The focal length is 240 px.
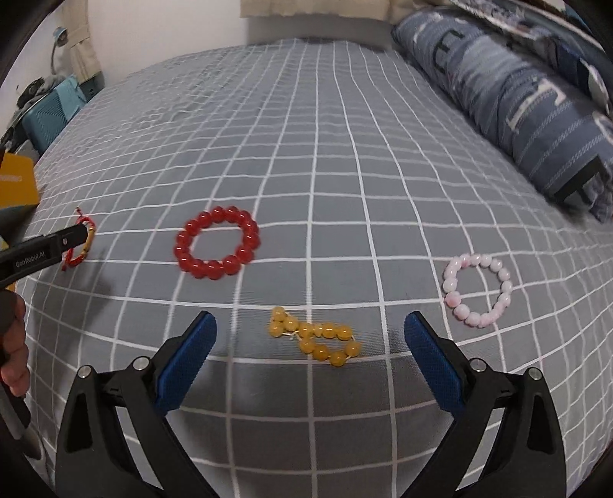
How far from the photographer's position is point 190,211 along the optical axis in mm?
206

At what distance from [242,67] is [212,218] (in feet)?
2.155

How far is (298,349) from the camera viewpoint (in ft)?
0.451

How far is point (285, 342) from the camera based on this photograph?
140mm

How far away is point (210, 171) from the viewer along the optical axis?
0.808 feet

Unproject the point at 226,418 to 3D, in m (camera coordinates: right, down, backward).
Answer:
(-0.052, 0.102, -0.108)

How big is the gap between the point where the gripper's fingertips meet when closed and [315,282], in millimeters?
38

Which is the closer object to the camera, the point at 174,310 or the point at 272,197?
the point at 174,310

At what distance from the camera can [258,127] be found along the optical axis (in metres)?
0.322

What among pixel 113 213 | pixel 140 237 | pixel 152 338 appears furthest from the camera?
pixel 113 213

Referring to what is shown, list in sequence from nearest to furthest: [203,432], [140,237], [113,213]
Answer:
[203,432] < [140,237] < [113,213]

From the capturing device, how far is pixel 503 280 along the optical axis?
15.7 centimetres

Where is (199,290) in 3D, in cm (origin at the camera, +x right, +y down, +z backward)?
(-8.4, 3.0, -15.7)

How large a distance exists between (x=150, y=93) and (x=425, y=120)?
810 mm

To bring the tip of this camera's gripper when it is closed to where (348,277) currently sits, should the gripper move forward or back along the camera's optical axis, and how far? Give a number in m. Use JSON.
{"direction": "forward", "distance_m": 0.038}

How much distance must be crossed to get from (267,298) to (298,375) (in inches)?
2.21

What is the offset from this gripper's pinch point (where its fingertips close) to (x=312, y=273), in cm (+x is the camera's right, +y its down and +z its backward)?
(-0.2, -1.9, -4.0)

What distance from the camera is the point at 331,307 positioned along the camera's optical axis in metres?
0.154

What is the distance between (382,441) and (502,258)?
0.623 ft

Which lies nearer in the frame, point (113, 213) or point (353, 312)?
point (353, 312)

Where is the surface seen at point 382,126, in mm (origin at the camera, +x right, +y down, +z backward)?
(112, -197, -333)

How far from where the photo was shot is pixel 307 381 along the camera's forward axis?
4.96 inches

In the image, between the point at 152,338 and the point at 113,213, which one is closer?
the point at 152,338

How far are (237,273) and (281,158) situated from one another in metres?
0.158

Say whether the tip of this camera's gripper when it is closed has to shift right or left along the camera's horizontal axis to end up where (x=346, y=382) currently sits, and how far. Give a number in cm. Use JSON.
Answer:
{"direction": "right", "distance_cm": 1.9}

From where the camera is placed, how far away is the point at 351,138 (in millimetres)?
299

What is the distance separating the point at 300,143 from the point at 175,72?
0.744m
